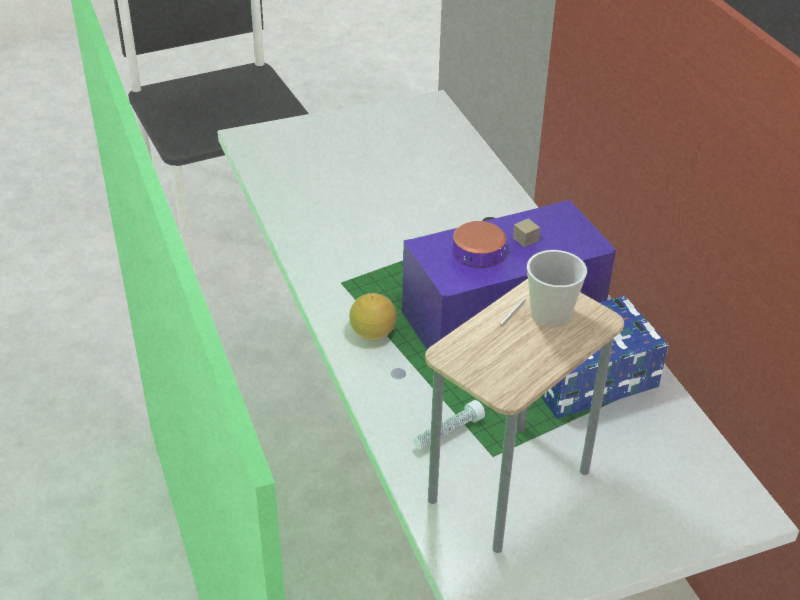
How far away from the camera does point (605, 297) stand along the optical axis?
190.3 cm

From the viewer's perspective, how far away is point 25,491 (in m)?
2.72

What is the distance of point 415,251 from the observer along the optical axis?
1835 millimetres

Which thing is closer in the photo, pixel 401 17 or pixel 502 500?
pixel 502 500

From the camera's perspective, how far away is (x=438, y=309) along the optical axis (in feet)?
5.84

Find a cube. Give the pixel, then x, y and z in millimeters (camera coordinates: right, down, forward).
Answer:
(526, 232), at (205, -109, 1829)

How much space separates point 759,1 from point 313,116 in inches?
50.40

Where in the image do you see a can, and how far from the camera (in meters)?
[479,243], 1.797 meters

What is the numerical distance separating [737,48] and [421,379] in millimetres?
789

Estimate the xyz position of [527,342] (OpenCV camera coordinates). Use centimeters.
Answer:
(16.5, 5.5, 146.5)

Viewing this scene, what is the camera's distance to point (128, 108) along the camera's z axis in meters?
1.68

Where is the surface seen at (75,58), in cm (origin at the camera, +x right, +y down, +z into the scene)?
(-125.6, -93.5, 437.4)

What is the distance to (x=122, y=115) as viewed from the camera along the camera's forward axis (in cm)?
166.0

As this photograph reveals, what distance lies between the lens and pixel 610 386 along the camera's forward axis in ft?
5.81

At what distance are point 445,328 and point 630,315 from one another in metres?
0.30

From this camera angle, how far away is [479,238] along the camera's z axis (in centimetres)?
180.7

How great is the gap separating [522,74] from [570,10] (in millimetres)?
857

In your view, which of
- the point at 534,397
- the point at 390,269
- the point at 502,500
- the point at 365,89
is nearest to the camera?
the point at 534,397

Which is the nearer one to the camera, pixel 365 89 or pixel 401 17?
pixel 365 89
